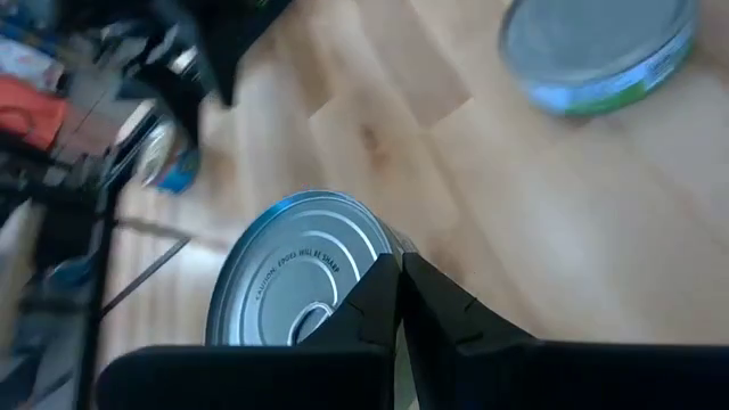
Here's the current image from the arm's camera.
- point <153, 246> distance to camera (inches): 19
- point <477, 342> distance to camera (inches): 2
- point <562, 108> distance to camera (inches): 7
- point <229, 195> distance to camera (inches): 16
- point <440, 293> distance to camera (inches): 3
- point <434, 137> distance to camera (inches): 10
- point <188, 174> z distance from camera (inches): 18
- distance between point <188, 174> and point <434, 137> (inches): 13
